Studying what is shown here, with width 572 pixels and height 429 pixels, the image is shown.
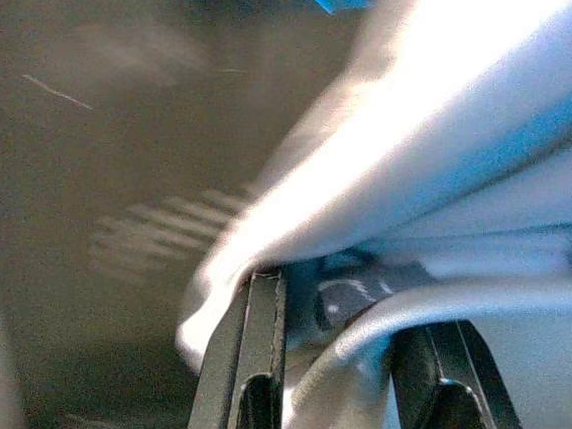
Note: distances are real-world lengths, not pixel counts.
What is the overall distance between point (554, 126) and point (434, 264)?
0.101 ft

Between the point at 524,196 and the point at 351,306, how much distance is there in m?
0.037

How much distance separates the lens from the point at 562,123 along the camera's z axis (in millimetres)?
67

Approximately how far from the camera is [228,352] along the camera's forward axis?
0.072m

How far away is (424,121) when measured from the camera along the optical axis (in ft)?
0.215

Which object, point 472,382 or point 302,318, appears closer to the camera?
point 472,382

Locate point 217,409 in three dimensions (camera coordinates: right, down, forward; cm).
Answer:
(-1.1, 3.0, 6.4)

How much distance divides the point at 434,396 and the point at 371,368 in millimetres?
14

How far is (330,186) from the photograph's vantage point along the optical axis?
7.3 centimetres

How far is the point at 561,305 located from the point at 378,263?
0.100 ft

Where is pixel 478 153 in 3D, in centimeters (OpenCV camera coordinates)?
(3.2, -1.0, 6.8)

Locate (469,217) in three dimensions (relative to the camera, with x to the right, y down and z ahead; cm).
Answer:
(3.4, 0.1, 7.6)

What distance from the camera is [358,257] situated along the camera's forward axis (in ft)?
0.270

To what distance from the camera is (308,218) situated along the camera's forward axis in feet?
0.243

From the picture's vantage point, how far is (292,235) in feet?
0.246

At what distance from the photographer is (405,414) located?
0.264 feet

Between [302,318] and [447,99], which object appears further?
[302,318]

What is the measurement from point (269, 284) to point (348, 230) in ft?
0.069

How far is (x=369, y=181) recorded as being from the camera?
7.1 centimetres

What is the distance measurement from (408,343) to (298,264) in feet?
0.083
